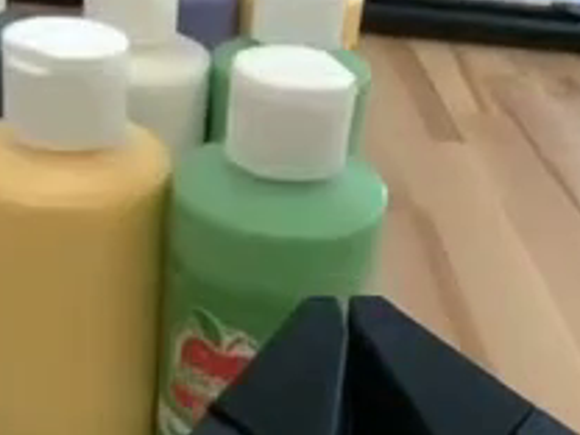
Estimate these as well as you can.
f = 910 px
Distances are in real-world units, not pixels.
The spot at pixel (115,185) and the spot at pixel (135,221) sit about 0.9 centimeters from each other.
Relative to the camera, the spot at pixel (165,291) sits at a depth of 21.1 centimeters.
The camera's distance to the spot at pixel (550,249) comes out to 47.3 centimeters.
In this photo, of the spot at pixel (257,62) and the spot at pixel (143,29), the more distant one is the spot at pixel (143,29).
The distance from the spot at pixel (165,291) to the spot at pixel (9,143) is 4.8 centimeters.
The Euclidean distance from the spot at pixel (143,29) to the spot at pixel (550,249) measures 29.0 centimeters.
